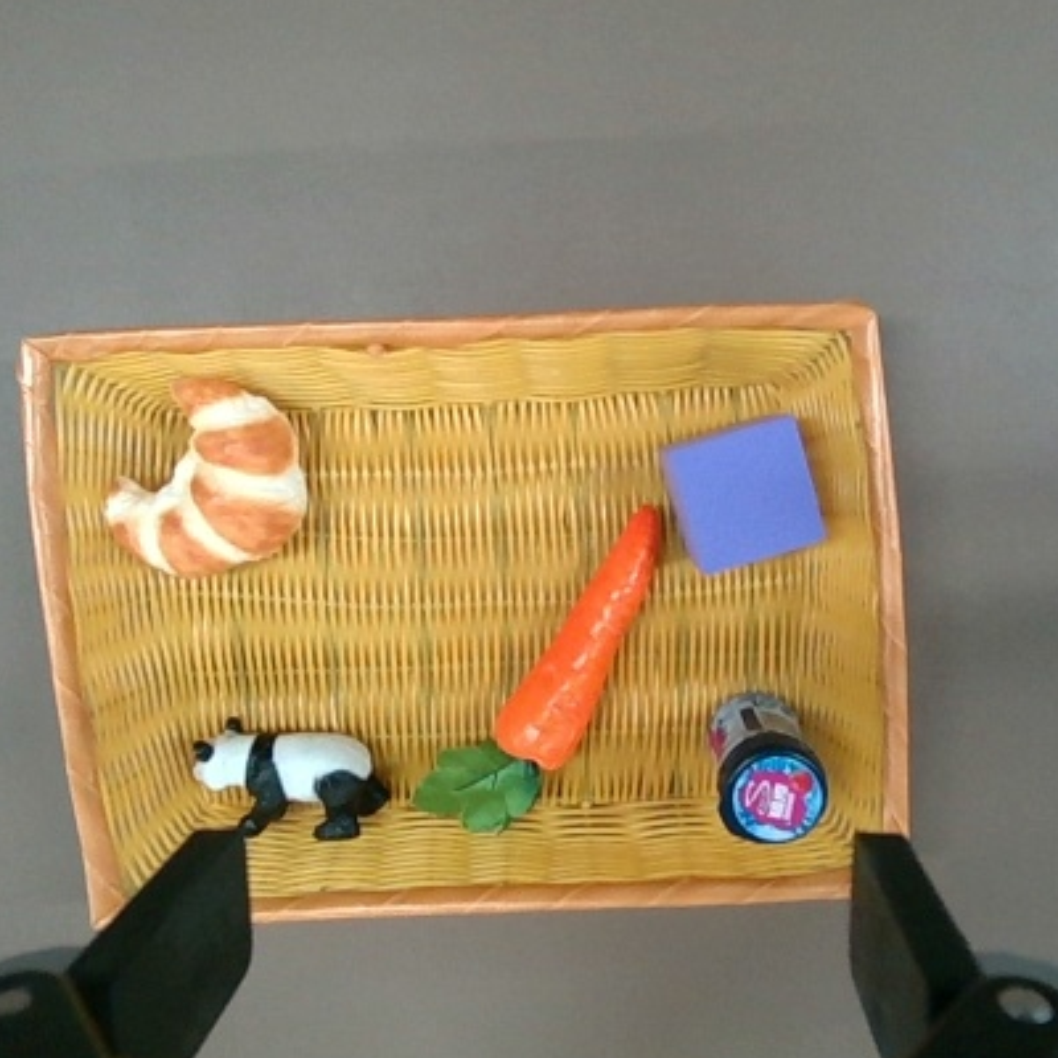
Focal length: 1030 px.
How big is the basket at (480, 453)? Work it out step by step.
Actual span ≈ 39.5 cm
Edge pixels: (48, 633), (899, 597)
Span in pixels = sqrt((899 - 48)^2 + (633 - 597)^2) = 852 px
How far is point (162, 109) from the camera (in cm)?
51.8
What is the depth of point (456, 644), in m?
0.539
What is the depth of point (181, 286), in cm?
52.5
